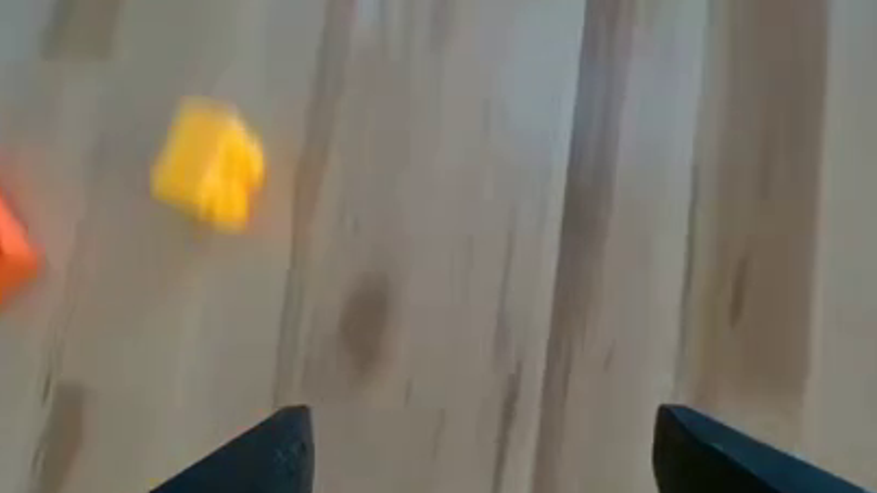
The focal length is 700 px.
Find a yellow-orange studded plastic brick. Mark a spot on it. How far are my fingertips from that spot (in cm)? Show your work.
Where the fingertips would meet: at (491, 434), depth ~ 10.9 cm
Yellow-orange studded plastic brick: at (209, 168), depth ~ 23.2 cm
Forward = object depth - fingertip depth = 23.2 - 10.9 = 12.3 cm
Right of the fingertips ~ -8.1 cm
Down from the fingertips ~ -6.7 cm
Total distance = sqrt(forward**2 + right**2 + down**2) = sqrt(12.3**2 + (-8.1)**2 + (-6.7)**2) = 16.2 cm
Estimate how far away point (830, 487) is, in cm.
7.7
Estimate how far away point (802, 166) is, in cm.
24.7
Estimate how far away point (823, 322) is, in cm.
24.0
